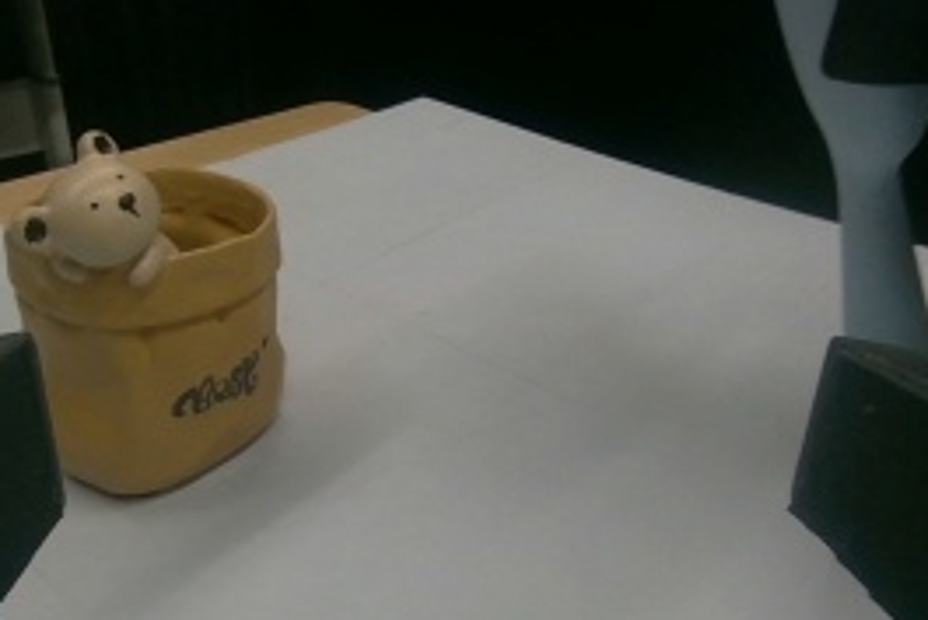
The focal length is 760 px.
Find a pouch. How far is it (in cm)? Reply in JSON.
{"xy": [145, 341], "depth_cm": 20.6}
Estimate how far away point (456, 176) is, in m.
0.480
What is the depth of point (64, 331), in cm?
20.5
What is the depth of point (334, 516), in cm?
23.7
